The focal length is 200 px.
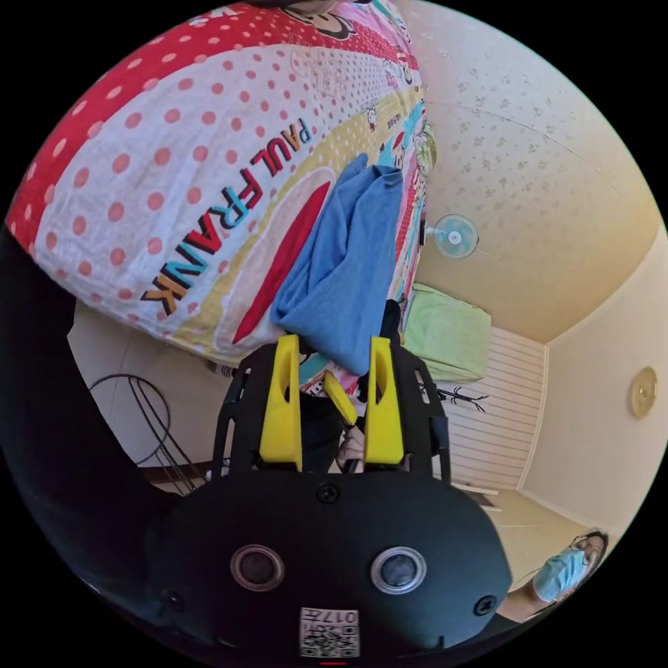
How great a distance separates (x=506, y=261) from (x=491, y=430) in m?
1.963

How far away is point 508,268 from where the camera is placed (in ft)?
4.722

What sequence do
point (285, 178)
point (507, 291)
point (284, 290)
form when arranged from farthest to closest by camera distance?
point (507, 291) → point (284, 290) → point (285, 178)

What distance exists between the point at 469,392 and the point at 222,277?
2652mm

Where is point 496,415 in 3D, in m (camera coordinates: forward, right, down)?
(1.886, 1.988, 0.918)

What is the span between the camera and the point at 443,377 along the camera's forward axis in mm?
2145

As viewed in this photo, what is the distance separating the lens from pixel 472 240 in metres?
1.183

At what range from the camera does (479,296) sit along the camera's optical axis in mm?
1981

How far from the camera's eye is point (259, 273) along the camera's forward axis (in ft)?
0.519

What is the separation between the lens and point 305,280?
19.4 centimetres

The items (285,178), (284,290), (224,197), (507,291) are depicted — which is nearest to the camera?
(224,197)

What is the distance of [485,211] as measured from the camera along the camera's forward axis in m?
1.111

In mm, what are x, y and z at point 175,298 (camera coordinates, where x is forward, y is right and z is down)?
(107, -115, -31)

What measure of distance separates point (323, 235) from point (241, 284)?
10.3cm

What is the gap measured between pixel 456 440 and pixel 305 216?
2.631 m

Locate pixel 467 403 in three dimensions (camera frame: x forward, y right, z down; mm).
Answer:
(2024, 1584, 747)

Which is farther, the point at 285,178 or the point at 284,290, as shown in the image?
the point at 284,290

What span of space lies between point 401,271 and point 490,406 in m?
2.232

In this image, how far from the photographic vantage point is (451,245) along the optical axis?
4.238 ft

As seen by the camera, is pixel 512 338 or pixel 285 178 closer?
pixel 285 178

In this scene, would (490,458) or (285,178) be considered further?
(490,458)

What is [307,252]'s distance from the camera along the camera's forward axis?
195 mm

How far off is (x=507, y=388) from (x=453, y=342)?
1.045 metres
